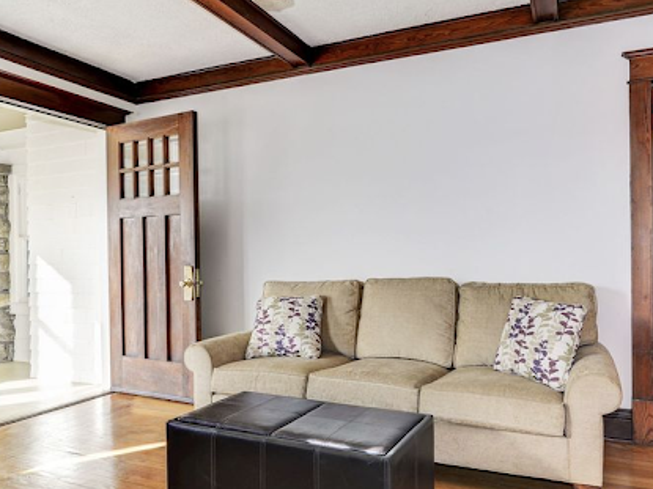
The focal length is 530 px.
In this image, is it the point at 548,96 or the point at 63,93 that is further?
the point at 63,93

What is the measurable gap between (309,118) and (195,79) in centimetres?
105

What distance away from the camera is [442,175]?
3.31m

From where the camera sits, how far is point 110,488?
250 centimetres

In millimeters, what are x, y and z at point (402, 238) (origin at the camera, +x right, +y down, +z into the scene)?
(502, -41, 3439)

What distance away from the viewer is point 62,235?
4.65 m

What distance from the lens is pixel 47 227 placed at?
4.70m

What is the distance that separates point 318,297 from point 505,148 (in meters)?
1.47

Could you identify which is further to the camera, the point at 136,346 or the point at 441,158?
the point at 136,346

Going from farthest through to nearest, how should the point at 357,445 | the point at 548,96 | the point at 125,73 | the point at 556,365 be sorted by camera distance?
1. the point at 125,73
2. the point at 548,96
3. the point at 556,365
4. the point at 357,445

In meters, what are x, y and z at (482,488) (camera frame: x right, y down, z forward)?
(0.70, 1.10, 2.31)

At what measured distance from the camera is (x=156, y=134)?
13.1 feet

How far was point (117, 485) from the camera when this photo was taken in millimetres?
2535

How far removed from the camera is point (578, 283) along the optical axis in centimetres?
276

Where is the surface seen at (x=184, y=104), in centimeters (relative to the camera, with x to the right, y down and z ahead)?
(-111, -111, 436)

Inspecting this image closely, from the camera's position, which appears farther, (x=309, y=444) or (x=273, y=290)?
(x=273, y=290)

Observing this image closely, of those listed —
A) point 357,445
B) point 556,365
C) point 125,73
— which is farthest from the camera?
point 125,73

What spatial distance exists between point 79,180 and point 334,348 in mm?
2736

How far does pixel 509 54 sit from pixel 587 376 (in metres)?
2.00

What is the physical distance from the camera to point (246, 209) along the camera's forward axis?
4.06m

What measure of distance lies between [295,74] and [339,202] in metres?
0.98

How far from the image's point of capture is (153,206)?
403 cm

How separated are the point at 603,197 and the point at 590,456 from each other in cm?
149
